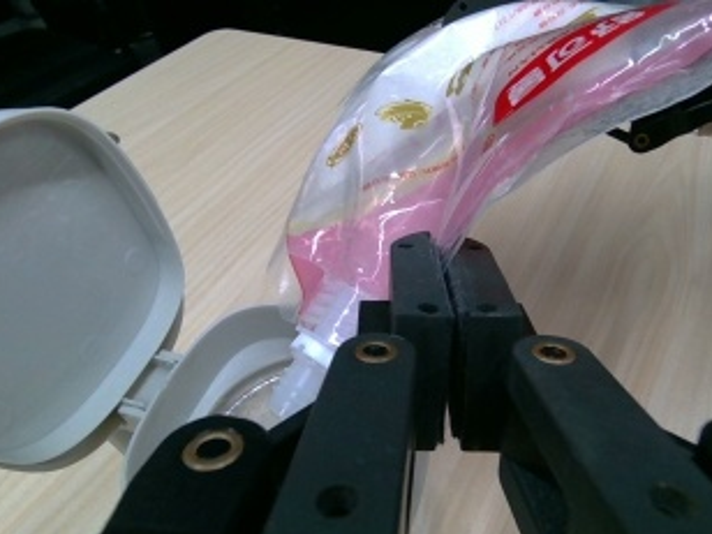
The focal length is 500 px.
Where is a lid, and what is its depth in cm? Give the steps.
Pixel: (49, 271)
Opposite edges: (47, 109), (47, 463)
Size in the image = 463 − 109 = 354 px
True size ≈ 8.5 cm
Depth = focal length × true size / size in the image = 500 × 8.5 / 354 = 12.0 cm
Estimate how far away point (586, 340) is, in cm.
26.4
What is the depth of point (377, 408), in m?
0.07
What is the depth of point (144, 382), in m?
0.15
